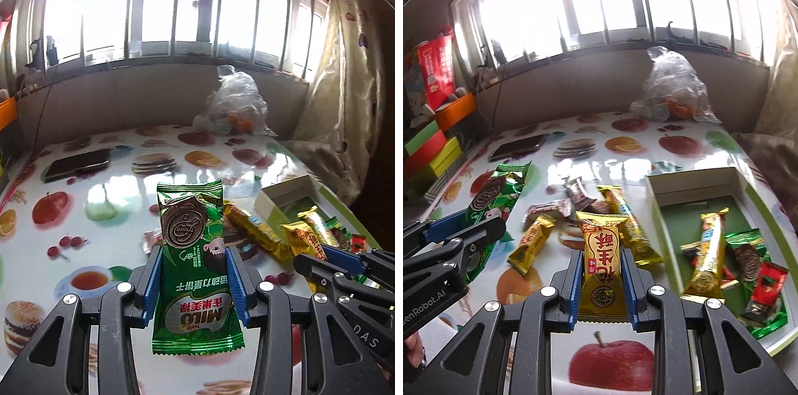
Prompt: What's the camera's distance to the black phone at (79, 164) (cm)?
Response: 35

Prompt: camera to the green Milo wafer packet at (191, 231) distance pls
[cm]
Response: 12

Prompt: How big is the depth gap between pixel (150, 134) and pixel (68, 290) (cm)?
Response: 32

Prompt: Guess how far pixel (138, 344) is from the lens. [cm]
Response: 14

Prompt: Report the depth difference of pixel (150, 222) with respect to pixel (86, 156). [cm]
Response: -11

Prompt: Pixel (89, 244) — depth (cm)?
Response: 22

